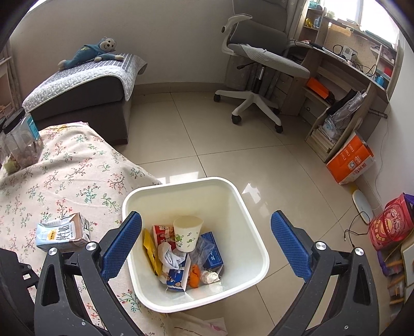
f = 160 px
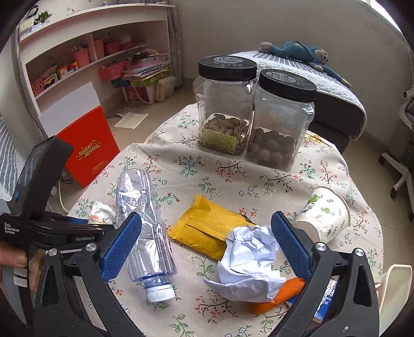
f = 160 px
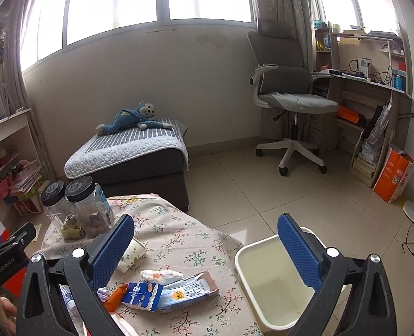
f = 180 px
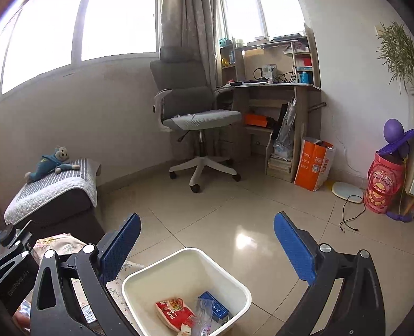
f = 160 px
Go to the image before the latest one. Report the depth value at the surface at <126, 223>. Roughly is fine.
Maybe 0.10 meters.
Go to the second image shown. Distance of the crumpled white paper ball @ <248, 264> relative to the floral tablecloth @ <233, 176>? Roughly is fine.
Looks like 0.15 meters.
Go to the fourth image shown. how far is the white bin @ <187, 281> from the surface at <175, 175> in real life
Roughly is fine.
About 1.00 meters, straight-line.
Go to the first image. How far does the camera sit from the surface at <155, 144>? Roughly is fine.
I'd estimate 0.74 meters.
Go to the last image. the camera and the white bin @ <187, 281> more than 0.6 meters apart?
Nope
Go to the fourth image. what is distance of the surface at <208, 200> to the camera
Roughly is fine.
1.02 meters.
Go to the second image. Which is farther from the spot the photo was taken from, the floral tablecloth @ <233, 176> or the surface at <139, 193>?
The floral tablecloth @ <233, 176> is deeper.
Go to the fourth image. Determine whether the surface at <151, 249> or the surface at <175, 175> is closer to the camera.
The surface at <151, 249>.
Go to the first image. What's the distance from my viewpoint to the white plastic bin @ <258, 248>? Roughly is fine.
Somewhere near 0.24 meters.
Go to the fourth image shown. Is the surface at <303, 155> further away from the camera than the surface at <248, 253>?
Yep
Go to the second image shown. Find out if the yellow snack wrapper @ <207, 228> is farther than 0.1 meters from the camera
Yep
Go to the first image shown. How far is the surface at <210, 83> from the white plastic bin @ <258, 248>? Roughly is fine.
They're about 1.30 meters apart.
